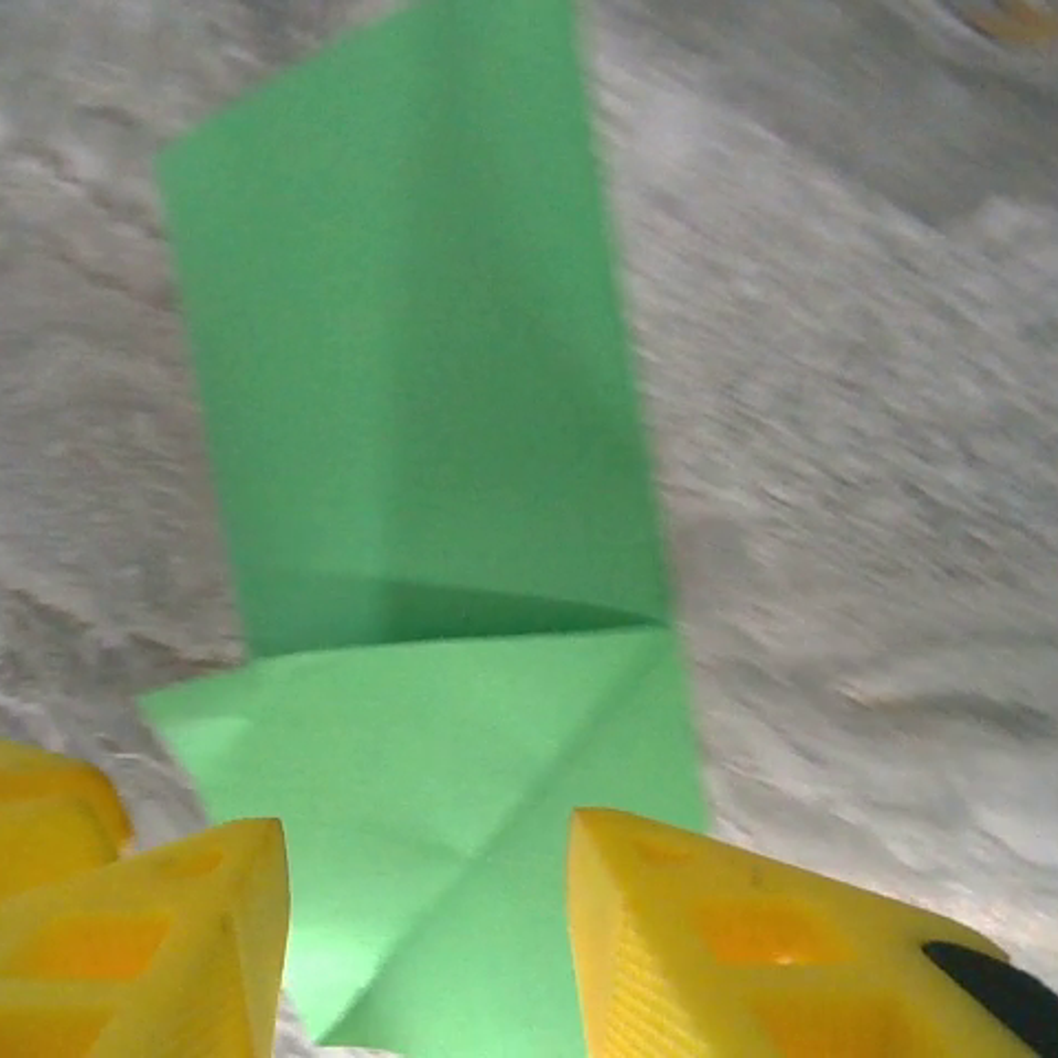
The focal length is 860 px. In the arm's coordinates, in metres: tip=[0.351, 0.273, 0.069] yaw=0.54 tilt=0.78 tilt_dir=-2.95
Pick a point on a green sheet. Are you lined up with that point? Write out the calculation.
Green sheet: pixel (463, 677)
Where the gripper would land if lowered straight down: (650, 716)
Gap right in the picture ≈ -0.035 m
Gap up in the picture ≈ -0.001 m
Picture right, in the arm's axes = (cos(yaw), sin(yaw)) = (cos(0.54), sin(0.54)) = (0.858, 0.514)
Picture up, in the arm's axes = (-sin(yaw), cos(yaw)) = (-0.514, 0.858)
Move = gap right × picture right + gap up × picture up = -0.035 × (0.858, 0.514) + (-0.001) × (-0.514, 0.858) = (-0.030, -0.019) m
Target = tip + move = (0.351, 0.273) + (-0.030, -0.019) = (0.321, 0.254) m
Distance to move = √((-0.030)² + (-0.019)²) = 0.036 m
Lined up (within 0.02 m)? 0.036 ≥ 0.02, so no
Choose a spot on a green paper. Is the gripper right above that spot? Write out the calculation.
Green paper: pixel (413, 369)
Where the gripper would land if lowered straight down: (650, 716)
Gap right in the picture ≈ -0.044 m
Gap up in the picture ≈ 0.052 m
Picture right, in the arm's axes = (cos(yaw), sin(yaw)) = (cos(0.54), sin(0.54)) = (0.858, 0.514)
Picture up, in the arm's axes = (-sin(yaw), cos(yaw)) = (-0.514, 0.858)
Move = gap right × picture right + gap up × picture up = -0.044 × (0.858, 0.514) + 0.052 × (-0.514, 0.858) = (-0.064, 0.022) m
Target = tip + move = (0.351, 0.273) + (-0.064, 0.022) = (0.287, 0.295) m
Distance to move = √((-0.064)² + 0.022²) = 0.068 m
Lined up (within 0.02 m)? 0.068 ≥ 0.02, so no
